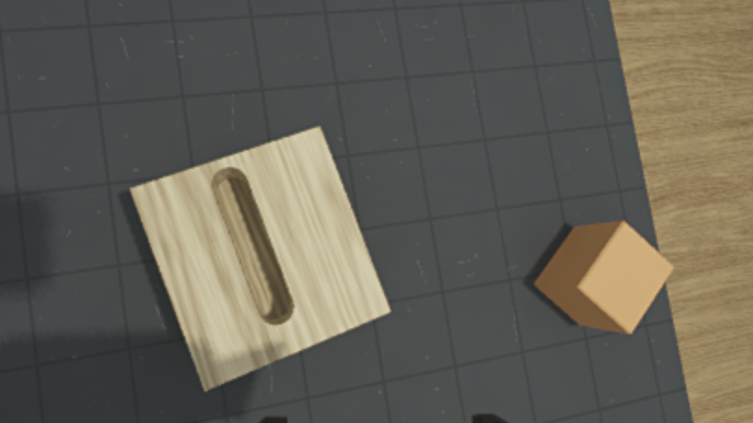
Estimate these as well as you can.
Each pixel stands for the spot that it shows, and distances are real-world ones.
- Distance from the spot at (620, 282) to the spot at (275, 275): 0.209 m
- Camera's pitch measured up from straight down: 15°
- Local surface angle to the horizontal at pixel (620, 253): 0°
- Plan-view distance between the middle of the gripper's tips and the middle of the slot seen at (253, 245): 0.069 m
